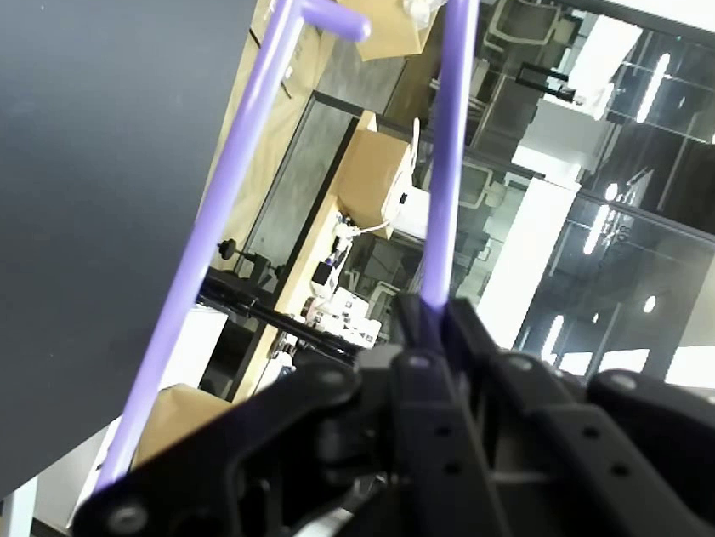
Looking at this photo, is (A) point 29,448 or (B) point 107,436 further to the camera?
(B) point 107,436

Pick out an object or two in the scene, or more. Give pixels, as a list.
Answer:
- purple hanger (448, 131)

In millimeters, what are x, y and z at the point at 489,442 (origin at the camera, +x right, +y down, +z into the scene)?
(27, 36, 132)

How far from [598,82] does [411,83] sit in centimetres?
150.2

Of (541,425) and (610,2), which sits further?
(610,2)

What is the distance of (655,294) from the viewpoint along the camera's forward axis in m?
3.669

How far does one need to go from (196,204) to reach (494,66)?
12.687 ft

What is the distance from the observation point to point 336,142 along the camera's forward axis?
387.1cm

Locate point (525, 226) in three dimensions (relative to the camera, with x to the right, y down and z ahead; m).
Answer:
(0.816, -0.203, 3.092)

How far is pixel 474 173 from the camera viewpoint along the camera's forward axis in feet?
13.532

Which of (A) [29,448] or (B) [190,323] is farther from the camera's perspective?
(B) [190,323]

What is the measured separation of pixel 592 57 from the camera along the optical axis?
3409 millimetres

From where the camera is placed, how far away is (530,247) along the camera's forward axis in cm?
307.7

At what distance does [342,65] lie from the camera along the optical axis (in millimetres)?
3574

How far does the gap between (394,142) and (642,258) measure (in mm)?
2549

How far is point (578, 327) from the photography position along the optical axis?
3.784m

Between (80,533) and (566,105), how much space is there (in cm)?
414.8

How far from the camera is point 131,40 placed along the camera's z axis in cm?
48.3
